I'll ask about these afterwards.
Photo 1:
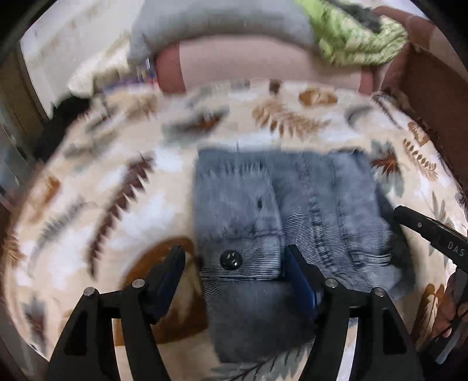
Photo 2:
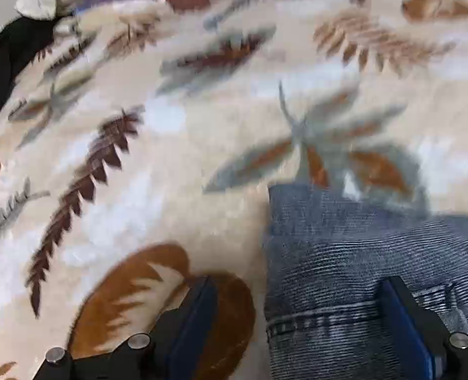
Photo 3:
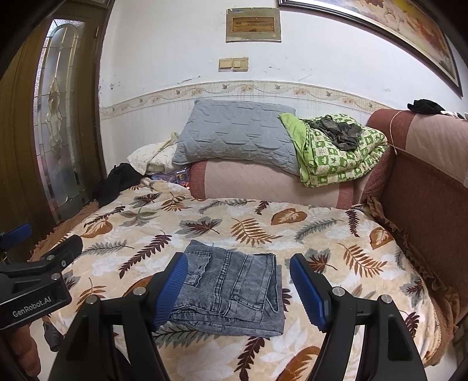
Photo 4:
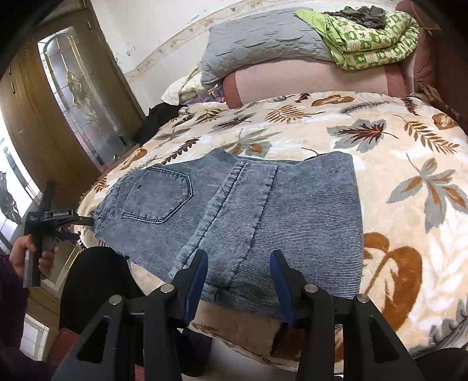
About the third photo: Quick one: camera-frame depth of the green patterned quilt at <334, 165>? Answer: 60.7cm
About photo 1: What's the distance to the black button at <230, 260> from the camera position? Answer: 12.5cm
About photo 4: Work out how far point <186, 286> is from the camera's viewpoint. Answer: 7.9cm
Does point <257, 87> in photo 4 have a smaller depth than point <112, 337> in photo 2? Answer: no
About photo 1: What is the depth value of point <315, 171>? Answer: 18.3cm
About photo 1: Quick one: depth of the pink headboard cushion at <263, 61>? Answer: 41.7cm
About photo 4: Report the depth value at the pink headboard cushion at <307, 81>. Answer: 51.9cm
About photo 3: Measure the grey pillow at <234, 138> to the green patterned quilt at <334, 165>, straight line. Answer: 43.1cm
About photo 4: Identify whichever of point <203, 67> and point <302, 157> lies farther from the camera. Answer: point <203, 67>
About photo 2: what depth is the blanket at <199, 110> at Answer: 27.8cm
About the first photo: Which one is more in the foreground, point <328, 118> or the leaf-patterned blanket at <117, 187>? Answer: the leaf-patterned blanket at <117, 187>
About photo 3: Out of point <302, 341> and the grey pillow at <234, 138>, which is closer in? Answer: point <302, 341>
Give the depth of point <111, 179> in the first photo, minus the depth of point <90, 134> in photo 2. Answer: -4.9cm
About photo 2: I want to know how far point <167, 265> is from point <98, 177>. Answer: 12.3cm
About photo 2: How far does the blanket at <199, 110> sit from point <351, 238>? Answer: 20.1cm
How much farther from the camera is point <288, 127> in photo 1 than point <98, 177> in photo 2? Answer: 5.1cm
